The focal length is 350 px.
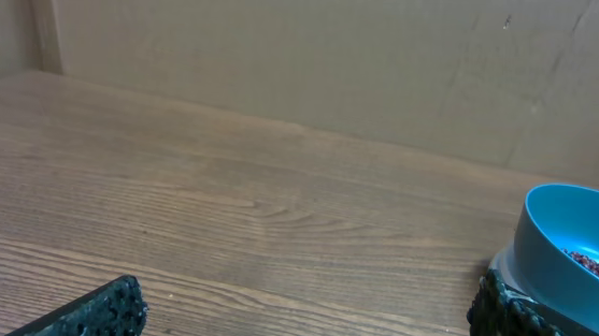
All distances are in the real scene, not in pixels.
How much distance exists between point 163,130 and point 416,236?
38.0 centimetres

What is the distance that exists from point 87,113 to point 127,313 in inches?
20.73

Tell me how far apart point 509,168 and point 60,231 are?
0.657 m

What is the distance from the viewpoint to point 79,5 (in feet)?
1.907

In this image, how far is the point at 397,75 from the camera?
1.852 feet

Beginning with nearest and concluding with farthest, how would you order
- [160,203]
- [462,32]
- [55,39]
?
[160,203] < [462,32] < [55,39]

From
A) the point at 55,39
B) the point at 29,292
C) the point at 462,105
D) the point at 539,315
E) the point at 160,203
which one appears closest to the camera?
the point at 539,315

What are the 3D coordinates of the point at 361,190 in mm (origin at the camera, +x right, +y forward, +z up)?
(83, 462, -30)

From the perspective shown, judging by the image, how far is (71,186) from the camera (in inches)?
14.93

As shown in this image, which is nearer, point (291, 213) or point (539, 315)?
point (539, 315)

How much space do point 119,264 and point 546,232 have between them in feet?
1.346

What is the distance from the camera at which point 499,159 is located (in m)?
0.609

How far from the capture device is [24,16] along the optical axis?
604 mm

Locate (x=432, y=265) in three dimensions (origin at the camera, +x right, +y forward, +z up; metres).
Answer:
(0.140, 0.358, -0.103)

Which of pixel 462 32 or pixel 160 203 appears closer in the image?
pixel 160 203

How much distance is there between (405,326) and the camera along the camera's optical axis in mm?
288

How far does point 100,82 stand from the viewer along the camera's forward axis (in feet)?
2.091

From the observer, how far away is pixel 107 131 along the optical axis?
49.0cm

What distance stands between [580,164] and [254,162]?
57.2cm

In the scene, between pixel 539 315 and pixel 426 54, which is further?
pixel 426 54

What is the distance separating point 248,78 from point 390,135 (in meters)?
0.266

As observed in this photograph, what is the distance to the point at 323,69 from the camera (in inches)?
22.66

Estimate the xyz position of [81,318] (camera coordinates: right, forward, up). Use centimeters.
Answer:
(-4.5, 7.3, -3.1)
